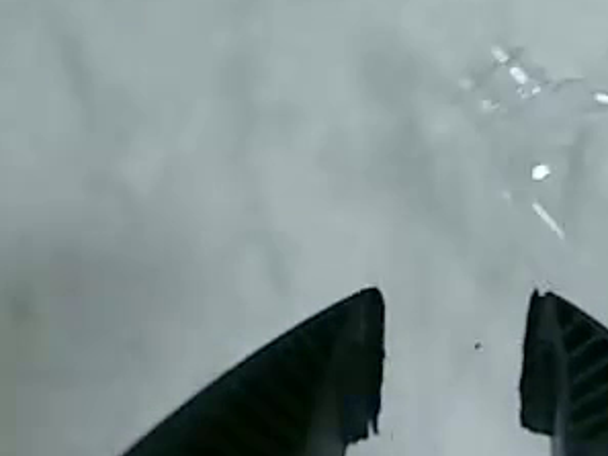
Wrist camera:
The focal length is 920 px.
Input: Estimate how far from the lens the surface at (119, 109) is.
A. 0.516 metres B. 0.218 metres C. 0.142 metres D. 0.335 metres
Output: B
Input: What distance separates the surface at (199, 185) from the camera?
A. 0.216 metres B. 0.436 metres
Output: A
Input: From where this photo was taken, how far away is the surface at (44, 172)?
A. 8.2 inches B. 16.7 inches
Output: A
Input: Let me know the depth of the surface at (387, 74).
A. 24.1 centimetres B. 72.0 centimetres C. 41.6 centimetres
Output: A
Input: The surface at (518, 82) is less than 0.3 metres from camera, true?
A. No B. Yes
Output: B
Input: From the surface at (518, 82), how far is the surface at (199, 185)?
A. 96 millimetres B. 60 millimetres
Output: A
